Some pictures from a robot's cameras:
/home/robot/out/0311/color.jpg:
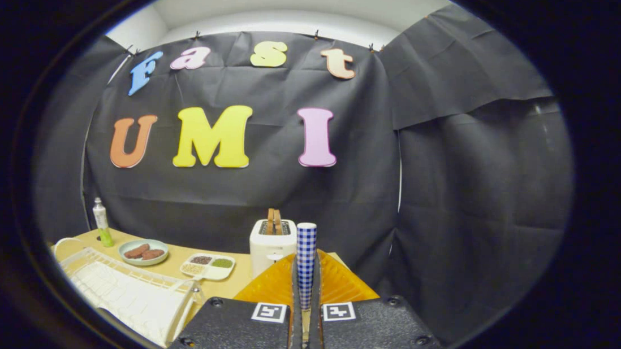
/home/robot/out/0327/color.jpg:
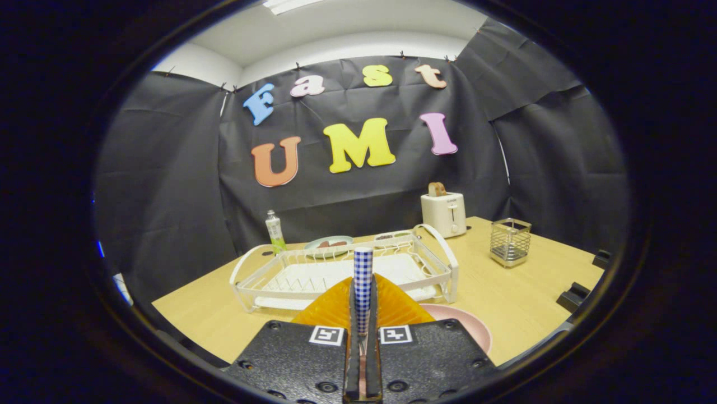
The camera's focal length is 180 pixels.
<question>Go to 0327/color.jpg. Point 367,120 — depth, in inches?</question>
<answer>35.2 inches.</answer>
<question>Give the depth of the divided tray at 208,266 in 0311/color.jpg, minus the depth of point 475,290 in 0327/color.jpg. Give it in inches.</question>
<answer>6.9 inches.</answer>
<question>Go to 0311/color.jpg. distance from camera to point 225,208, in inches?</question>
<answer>26.4 inches.</answer>
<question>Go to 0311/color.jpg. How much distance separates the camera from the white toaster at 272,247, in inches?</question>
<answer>14.8 inches.</answer>
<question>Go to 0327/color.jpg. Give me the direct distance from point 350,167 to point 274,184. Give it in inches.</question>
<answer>17.2 inches.</answer>
